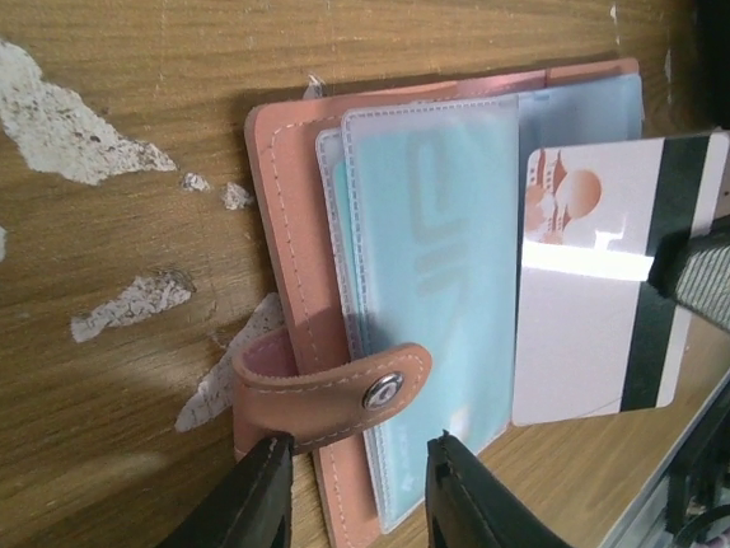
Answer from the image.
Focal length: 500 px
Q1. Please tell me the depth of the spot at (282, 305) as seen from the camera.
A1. 0.096 metres.

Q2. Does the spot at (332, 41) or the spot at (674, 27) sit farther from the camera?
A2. That would be the spot at (674, 27).

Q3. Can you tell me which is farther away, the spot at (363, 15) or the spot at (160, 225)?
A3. The farther one is the spot at (363, 15).

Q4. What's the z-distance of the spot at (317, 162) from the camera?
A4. Around 0.094 metres.

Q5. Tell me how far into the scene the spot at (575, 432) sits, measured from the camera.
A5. About 0.204 metres from the camera.

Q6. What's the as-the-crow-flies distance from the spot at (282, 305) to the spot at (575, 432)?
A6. My estimate is 0.161 metres.

